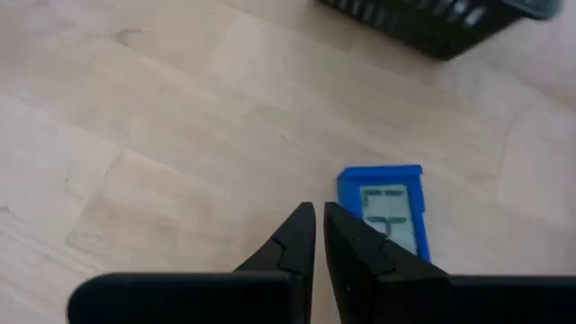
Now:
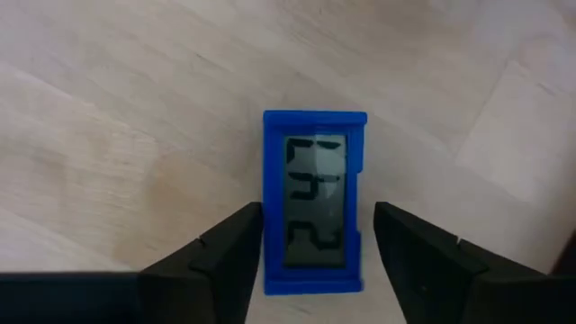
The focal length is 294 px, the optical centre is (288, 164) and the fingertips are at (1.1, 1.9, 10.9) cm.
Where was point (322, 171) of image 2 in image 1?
[393, 214]
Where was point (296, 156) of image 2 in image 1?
[370, 203]
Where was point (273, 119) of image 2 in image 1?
[351, 174]
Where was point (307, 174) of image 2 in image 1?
[381, 217]
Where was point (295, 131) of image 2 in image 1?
[368, 183]
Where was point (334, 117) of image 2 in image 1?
[396, 170]
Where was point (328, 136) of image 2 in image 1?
[394, 186]
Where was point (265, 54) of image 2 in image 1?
[333, 132]
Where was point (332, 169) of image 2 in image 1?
[400, 212]
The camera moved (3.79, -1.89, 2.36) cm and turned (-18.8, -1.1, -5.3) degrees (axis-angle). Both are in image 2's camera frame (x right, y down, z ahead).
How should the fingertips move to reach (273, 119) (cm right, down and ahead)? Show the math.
Match in image 1: (351, 174)
Lens distortion: small
Without the rotation = (351, 174) rotated by (18.8, 1.1, 5.3) degrees = (363, 81)
Parallax in x = 363 − 273 = 90 px
Pixels from centre = 363 − 288 = 75 px
Depth = (focal length × move right − pixels from centre × move ahead) ÷ parallax = (294 × 3.79 − 75 × 2.36) ÷ 90 = (1114.26 − 177) ÷ 90 = 937.26 ÷ 90 = 10.4 cm
Right of the camera = (x − centre x) × depth ÷ focal length = (273 − 288) × 10.4 ÷ 294 = -0.5 cm
Down from the camera = (y − centre y) × depth ÷ focal length = (119 − 164) × 10.4 ÷ 294 = -1.6 cm
From the fingertips = (right, down, depth) − fingertips = (-0.5, -1.6, 10.4) − (1.1, 1.9, 10.9) = (-1.6, -3.5, -0.5) cm
Between the fingers? no
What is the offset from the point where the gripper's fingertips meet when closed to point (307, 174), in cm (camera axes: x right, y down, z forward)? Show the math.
Match in image 1: (381, 217)
Lens distortion: small
Without the rotation = (381, 217) rotated by (18.8, 1.1, 5.3) degrees = (386, 128)
Parallax in x = 386 − 307 = 79 px
Pixels from centre = 386 − 288 = 98 px
Depth = (focal length × move right − pixels from centre × move ahead) ÷ parallax = (294 × 3.79 − 98 × 2.36) ÷ 79 = (1114.26 − 231.28) ÷ 79 = 882.98 ÷ 79 = 11.2 cm
Right of the camera = (x − centre x) × depth ÷ focal length = (307 − 288) × 11.2 ÷ 294 = 0.7 cm
Down from the camera = (y − centre y) × depth ÷ focal length = (174 − 164) × 11.2 ÷ 294 = 0.4 cm
From the fingertips = (right, down, depth) − fingertips = (0.7, 0.4, 11.2) − (1.1, 1.9, 10.9) = (-0.4, -1.5, 0.3) cm
Between the fingers? maybe
